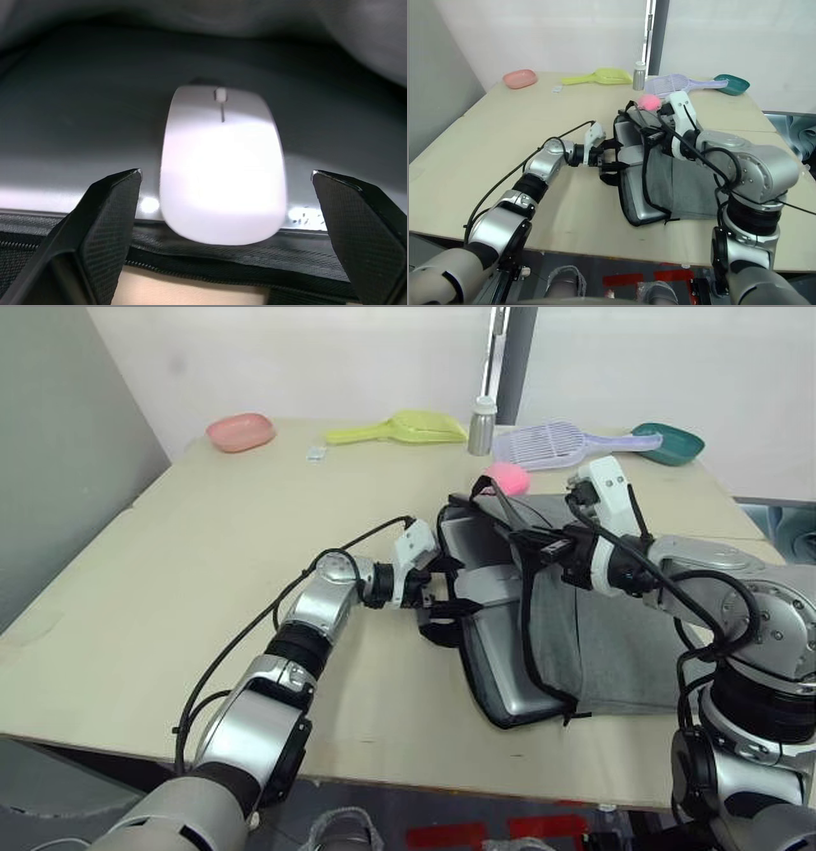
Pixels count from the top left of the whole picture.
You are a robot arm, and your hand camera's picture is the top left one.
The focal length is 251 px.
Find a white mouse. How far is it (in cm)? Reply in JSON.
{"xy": [221, 164], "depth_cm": 11.4}
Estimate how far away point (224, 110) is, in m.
0.14
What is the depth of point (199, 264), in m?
0.11
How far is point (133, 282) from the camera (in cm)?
10.9
